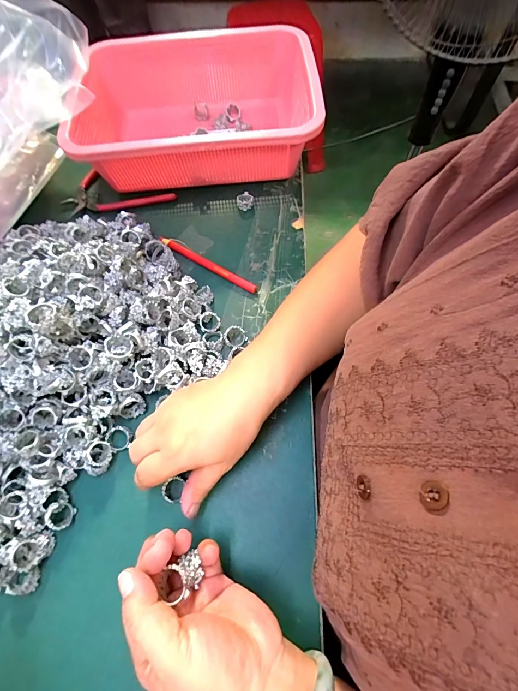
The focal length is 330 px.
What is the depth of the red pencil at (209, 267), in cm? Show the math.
Edge pixels: (160, 238), (257, 291)
Actual size across the view ≈ 13.1 cm
Size in pixels = √((257 - 160)² + (291 - 238)²) = 111 px
Depth = focal length · actual size / size in pixels = 330 · 13.1 / 111 = 38.9 cm
